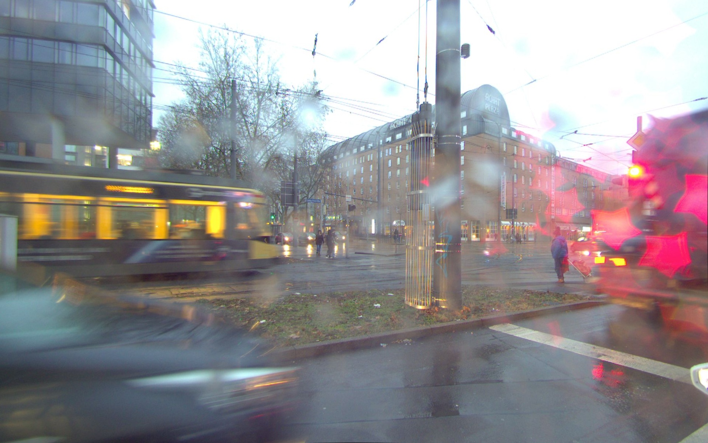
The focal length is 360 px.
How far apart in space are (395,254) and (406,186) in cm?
118

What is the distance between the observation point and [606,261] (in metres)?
6.08

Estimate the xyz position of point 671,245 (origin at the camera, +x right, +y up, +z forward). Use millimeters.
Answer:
(4616, -304, 5320)

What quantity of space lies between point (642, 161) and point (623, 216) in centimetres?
95

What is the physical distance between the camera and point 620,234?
6.13 meters

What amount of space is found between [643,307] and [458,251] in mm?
2865

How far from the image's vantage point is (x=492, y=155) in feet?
227

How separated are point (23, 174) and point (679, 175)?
1433cm

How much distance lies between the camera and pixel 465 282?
10.7m

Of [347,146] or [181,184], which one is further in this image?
[347,146]

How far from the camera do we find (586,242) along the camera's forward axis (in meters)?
6.25

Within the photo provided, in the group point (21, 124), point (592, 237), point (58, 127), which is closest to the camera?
point (592, 237)

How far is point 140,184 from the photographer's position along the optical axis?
10881 millimetres

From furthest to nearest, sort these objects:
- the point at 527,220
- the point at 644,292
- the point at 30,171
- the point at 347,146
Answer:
the point at 527,220 → the point at 347,146 → the point at 30,171 → the point at 644,292

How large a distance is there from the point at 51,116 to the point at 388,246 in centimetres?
3419

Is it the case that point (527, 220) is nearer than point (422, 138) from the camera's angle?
No

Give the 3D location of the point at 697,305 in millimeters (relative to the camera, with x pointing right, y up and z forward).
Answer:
(4652, -1068, 4951)

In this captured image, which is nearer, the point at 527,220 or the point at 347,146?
the point at 347,146

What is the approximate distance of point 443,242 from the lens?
20.6ft

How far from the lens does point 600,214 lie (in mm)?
6528

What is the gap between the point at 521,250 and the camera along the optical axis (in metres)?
64.6

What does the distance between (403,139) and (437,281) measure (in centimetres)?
242

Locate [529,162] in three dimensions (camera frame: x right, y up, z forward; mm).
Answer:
(37548, 12932, 78944)
